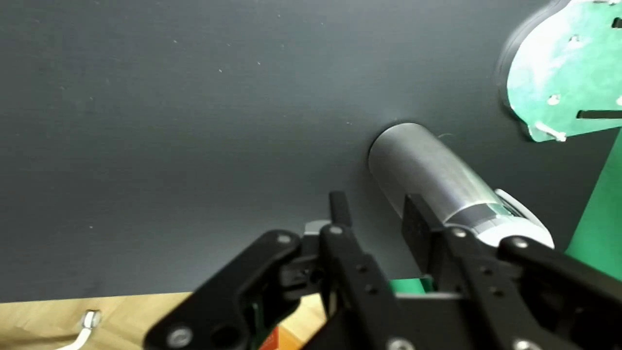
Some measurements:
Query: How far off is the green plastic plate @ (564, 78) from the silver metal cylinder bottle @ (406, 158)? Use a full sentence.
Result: The real-world distance between the silver metal cylinder bottle @ (406, 158) and the green plastic plate @ (564, 78) is approximately 0.243 metres.
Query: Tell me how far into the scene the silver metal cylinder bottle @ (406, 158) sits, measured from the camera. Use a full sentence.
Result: The silver metal cylinder bottle @ (406, 158) sits 0.398 metres from the camera.
